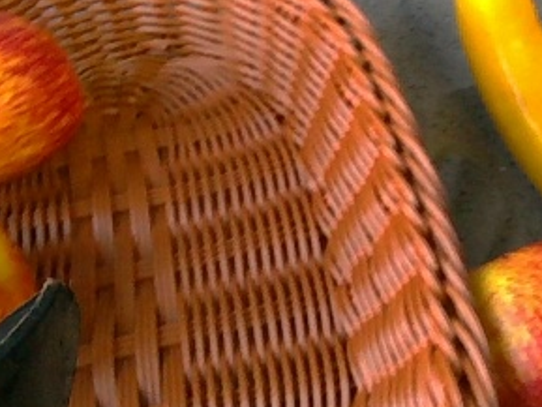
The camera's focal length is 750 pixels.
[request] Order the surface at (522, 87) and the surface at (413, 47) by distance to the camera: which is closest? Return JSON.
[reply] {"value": "surface at (522, 87)"}
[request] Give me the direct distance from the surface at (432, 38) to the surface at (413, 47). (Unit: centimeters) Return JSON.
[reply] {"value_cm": 1.3}
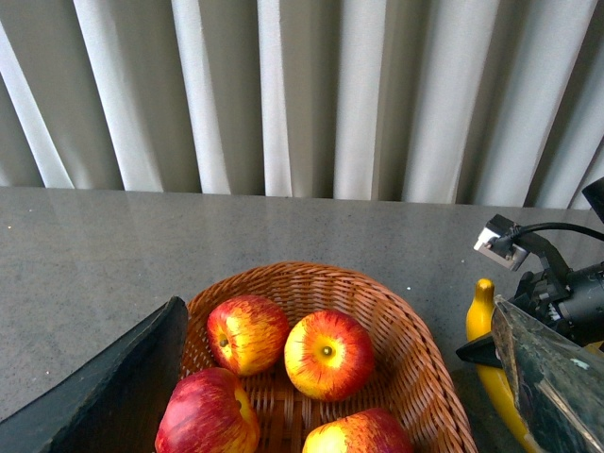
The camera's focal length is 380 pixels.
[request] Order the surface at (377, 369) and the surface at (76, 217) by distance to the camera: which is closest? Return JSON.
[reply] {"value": "surface at (377, 369)"}
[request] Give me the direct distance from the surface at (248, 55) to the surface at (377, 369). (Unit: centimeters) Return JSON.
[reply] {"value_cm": 50.4}
